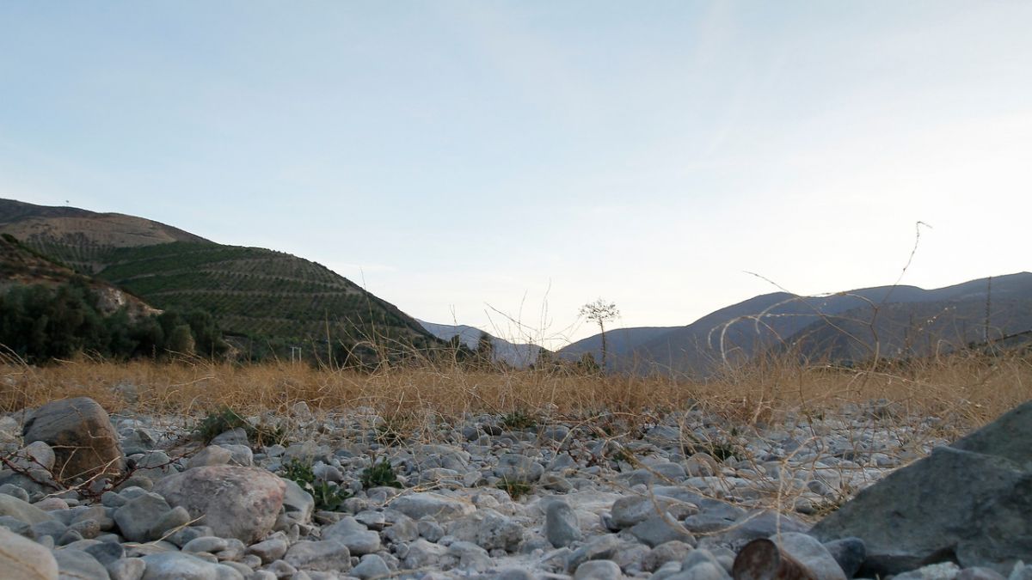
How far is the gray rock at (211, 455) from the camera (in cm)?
304.7
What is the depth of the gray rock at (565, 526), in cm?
224.0
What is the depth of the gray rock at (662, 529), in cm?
213.3
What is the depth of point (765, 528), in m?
2.090
